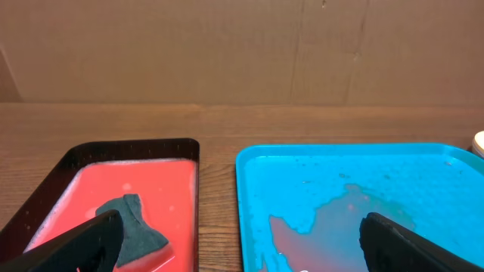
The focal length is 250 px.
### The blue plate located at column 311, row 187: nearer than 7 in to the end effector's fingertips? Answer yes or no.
No.

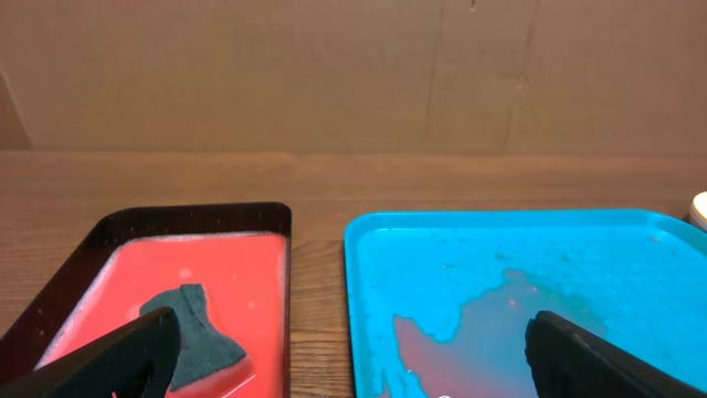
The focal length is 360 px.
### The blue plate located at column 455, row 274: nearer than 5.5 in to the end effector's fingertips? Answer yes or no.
No.

